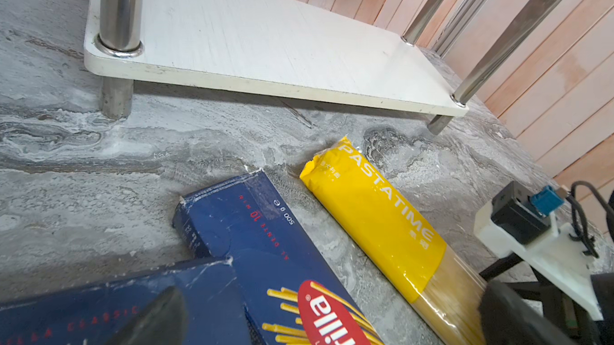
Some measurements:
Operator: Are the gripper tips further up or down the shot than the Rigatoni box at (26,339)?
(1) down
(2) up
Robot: (2) up
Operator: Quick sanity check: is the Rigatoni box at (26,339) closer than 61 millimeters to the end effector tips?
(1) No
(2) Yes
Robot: (1) No
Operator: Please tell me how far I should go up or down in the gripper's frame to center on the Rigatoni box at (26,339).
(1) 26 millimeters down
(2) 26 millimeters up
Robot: (1) 26 millimeters down
